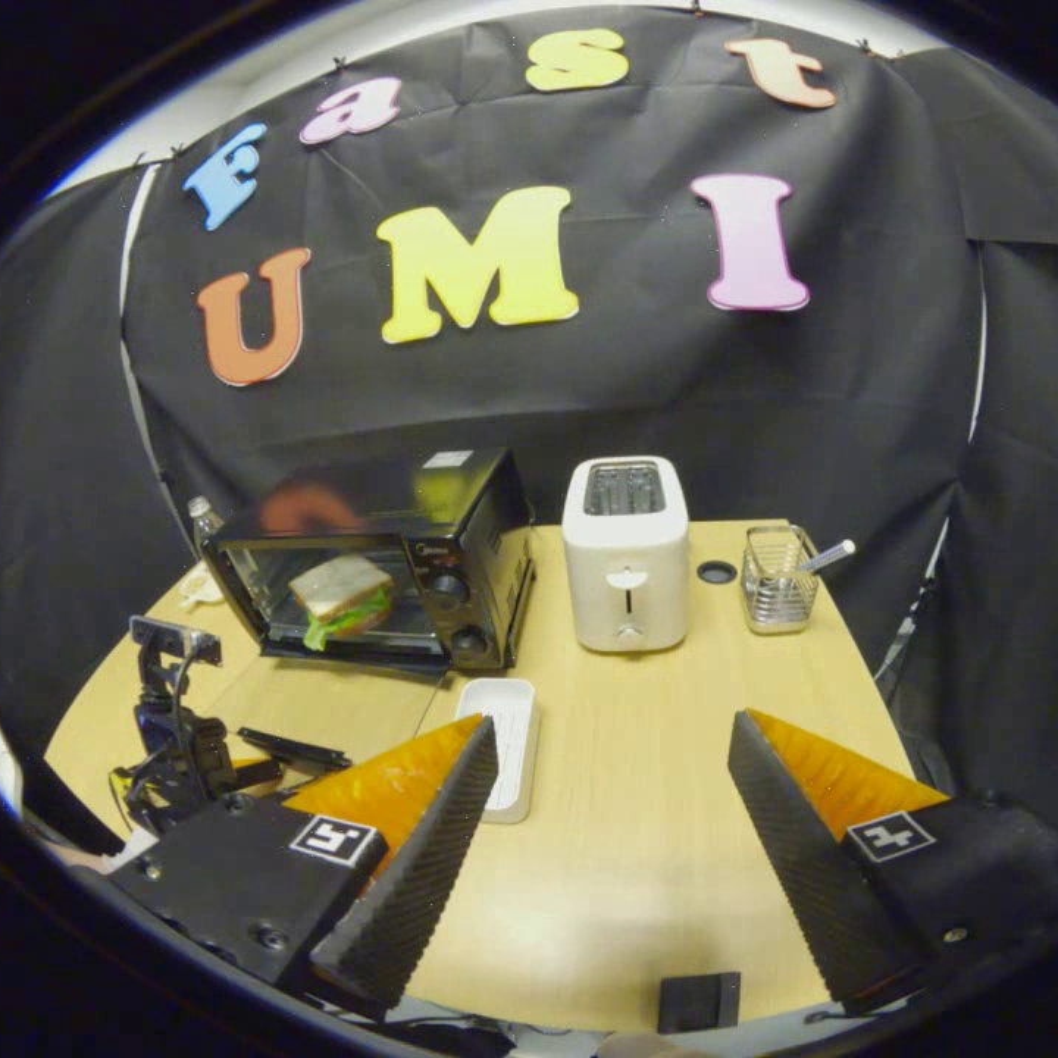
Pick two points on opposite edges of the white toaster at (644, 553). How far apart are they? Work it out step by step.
Real size ≈ 11.9 cm
Opposite edges: (567, 555), (688, 552)
Apparent size = √((688 - 567)² + (555 - 552)²) = 121 px
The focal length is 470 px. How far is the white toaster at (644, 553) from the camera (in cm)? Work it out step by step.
Distance = focal length · real size / apparent size = 470 · 11.9 / 121 = 46.2 cm
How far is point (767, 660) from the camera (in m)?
0.474
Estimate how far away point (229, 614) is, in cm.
61.2
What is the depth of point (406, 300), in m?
0.676
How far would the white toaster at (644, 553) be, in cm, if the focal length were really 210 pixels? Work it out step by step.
Distance = focal length · real size / apparent size = 210 · 11.9 / 121 = 20.7 cm
